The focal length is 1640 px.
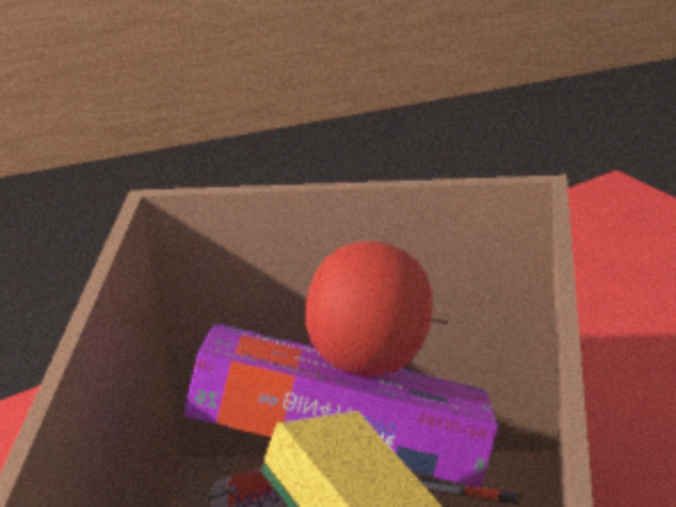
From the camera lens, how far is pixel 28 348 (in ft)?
9.403

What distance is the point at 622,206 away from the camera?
1.545 meters

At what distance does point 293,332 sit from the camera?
3.834 feet

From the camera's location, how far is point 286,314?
116.2 centimetres

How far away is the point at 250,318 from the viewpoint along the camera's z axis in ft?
3.827

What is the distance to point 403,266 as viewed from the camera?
988 millimetres

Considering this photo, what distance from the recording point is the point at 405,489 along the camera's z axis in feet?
2.885

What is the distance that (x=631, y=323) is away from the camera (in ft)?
4.442
